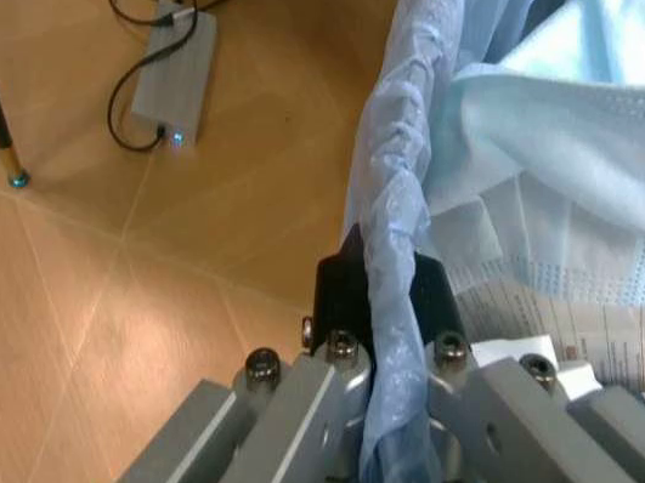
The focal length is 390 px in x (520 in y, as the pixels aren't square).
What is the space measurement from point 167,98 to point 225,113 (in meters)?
0.129

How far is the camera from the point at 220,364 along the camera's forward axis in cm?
78.0

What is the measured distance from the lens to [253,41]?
101.8cm

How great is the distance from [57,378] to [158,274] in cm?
21.3

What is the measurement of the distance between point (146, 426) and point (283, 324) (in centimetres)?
28.8

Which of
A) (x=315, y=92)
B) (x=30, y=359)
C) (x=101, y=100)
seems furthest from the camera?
(x=315, y=92)

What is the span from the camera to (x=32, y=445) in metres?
0.679

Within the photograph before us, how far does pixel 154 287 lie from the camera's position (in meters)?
0.796

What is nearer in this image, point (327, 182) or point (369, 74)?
point (327, 182)

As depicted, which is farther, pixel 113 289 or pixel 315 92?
pixel 315 92

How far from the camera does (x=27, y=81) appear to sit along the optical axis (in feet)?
2.780

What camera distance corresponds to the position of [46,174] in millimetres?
805

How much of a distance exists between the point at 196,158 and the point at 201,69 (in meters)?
0.158

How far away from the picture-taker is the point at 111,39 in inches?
36.23

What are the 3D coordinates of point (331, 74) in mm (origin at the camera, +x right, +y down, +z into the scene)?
(24, -331, 1049)

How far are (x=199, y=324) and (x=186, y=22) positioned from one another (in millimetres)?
533

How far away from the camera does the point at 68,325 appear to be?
74.1cm

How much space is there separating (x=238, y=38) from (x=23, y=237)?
0.573 metres

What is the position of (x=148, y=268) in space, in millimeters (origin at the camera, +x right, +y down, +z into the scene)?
(-347, 42, 803)

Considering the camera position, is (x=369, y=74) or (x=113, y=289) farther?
(x=369, y=74)

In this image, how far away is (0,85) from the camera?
0.831 meters

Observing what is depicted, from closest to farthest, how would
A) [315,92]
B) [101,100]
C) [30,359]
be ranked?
[30,359] → [101,100] → [315,92]

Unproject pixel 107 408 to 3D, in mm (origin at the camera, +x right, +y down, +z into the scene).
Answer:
(-387, 226, 720)
